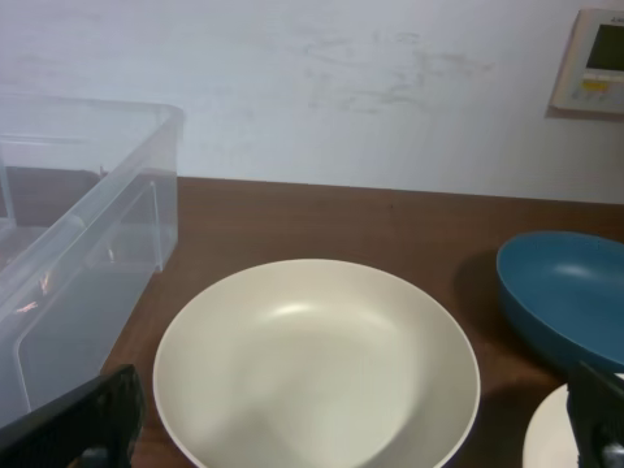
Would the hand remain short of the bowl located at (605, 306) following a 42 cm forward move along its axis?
no
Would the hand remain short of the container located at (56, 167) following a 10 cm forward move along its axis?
yes
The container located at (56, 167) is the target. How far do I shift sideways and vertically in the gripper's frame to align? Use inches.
left: 11.4 in, down: 1.6 in
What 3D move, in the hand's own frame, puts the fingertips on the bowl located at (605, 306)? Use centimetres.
right: 25.8 cm, down: 17.0 cm, forward: 28.1 cm
